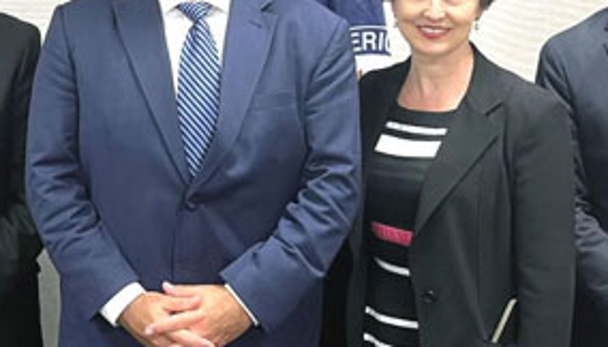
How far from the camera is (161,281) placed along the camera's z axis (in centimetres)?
213

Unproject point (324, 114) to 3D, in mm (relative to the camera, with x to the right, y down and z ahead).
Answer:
(36, -112, 2182)

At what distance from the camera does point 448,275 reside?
7.09 feet

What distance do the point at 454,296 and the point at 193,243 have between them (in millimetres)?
500

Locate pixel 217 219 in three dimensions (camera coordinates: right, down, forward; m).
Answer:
(-0.16, 0.09, 2.13)

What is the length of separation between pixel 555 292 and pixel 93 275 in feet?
2.86

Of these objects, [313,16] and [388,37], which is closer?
[313,16]

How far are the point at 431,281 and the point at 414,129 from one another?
302 mm

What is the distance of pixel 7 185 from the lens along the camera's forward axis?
2394 millimetres

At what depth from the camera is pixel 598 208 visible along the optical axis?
2.53 metres

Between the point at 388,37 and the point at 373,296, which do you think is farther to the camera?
the point at 388,37

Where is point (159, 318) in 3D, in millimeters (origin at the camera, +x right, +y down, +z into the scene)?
(-267, 268, 2054)

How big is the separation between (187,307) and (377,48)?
0.99 m

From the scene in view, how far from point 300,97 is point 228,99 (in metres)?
0.15

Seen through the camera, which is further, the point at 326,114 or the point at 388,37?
the point at 388,37

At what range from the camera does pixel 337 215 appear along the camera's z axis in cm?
213

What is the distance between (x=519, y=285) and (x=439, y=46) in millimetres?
480

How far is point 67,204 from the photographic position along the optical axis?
2.13 meters

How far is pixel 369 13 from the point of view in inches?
110

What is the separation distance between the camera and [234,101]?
2138 mm

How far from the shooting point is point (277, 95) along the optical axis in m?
2.16
